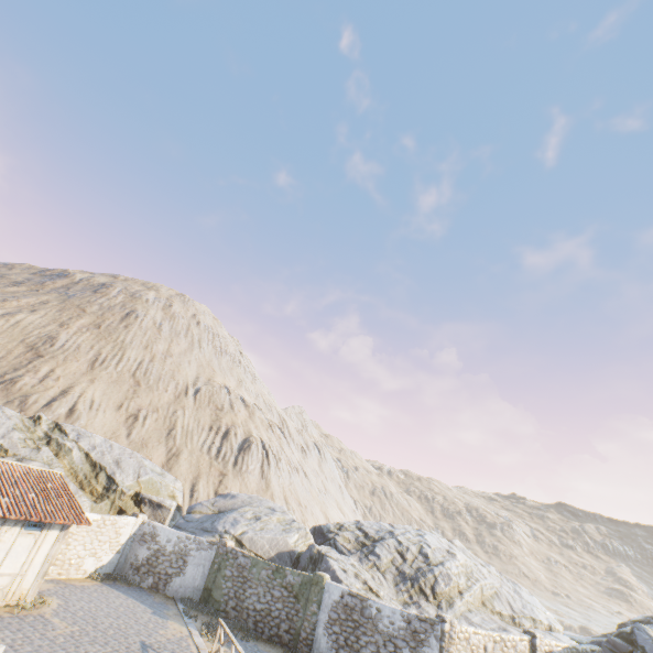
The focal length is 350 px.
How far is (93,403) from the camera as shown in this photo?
45977mm

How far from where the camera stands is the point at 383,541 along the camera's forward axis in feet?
84.3

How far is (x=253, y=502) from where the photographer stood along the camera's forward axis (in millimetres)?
28415

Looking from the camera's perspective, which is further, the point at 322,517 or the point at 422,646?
the point at 322,517

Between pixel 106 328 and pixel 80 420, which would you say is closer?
pixel 80 420

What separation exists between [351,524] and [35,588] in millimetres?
20533

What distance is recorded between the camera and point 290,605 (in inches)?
687

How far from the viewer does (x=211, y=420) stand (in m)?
57.0

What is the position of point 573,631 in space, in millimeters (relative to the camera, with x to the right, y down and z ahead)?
(47516, 58783, 66598)

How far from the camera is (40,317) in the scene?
5739 centimetres

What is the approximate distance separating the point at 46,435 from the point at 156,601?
1413cm

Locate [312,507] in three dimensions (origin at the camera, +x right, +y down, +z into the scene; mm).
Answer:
(-2104, 27750, 54093)

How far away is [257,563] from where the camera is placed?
754 inches

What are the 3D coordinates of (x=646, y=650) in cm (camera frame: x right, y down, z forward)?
(1494, 1511, 1603)

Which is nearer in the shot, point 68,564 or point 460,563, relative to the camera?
point 68,564

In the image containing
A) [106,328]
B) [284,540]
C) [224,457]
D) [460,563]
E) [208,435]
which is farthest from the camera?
[106,328]

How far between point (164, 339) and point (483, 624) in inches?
2644

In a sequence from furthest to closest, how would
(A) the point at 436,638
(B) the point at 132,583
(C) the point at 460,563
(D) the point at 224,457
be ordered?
(D) the point at 224,457 > (C) the point at 460,563 > (B) the point at 132,583 > (A) the point at 436,638

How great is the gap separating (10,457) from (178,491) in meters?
11.3

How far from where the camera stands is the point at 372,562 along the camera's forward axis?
2303 cm

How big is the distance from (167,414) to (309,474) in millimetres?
28545

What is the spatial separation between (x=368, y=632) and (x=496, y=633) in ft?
19.5

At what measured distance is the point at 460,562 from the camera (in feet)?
83.5
